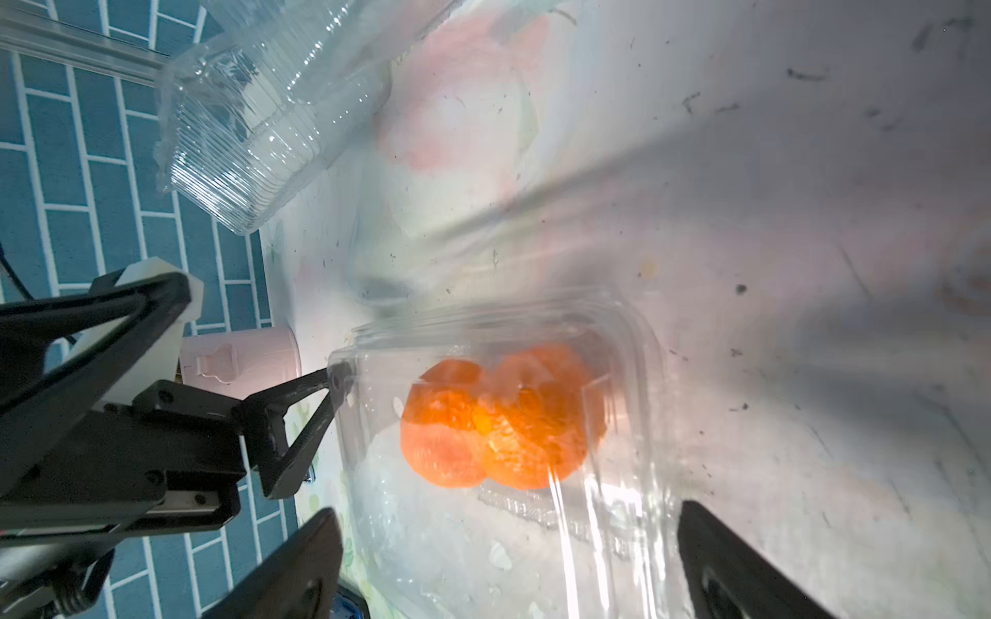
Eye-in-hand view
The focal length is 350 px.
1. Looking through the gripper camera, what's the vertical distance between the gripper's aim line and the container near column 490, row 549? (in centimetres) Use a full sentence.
In the end effector frame, the vertical misalignment between the approach axis and the container near column 490, row 549 is 14 cm down.
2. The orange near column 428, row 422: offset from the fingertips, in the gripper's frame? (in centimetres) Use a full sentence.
Move the gripper 3 cm left, 3 cm down and 7 cm forward.
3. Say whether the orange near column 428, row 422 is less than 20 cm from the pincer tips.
Yes
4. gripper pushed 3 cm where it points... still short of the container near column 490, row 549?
Yes
